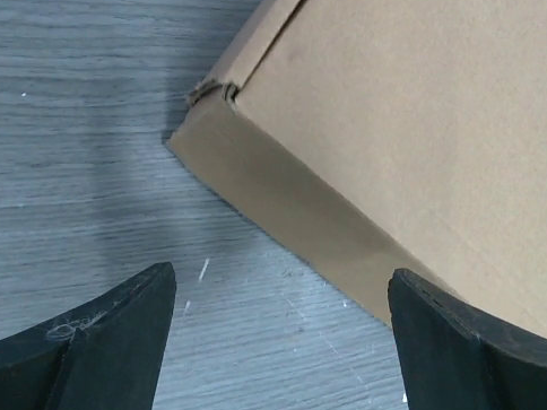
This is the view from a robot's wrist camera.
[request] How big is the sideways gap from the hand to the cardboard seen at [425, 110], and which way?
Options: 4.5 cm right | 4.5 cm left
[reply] 4.5 cm right
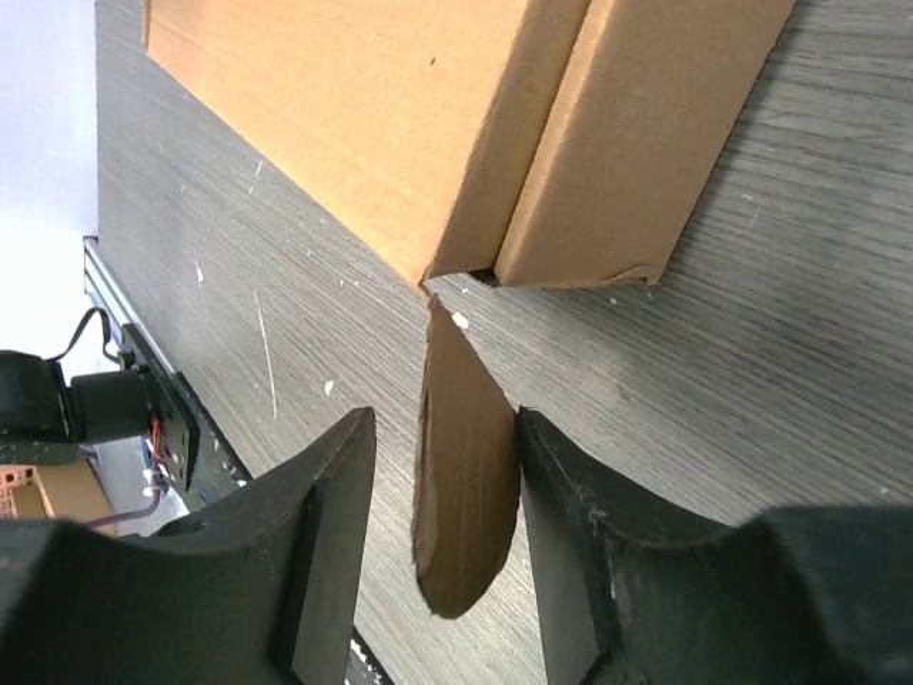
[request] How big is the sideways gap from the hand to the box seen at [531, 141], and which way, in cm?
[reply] 1.8 cm right
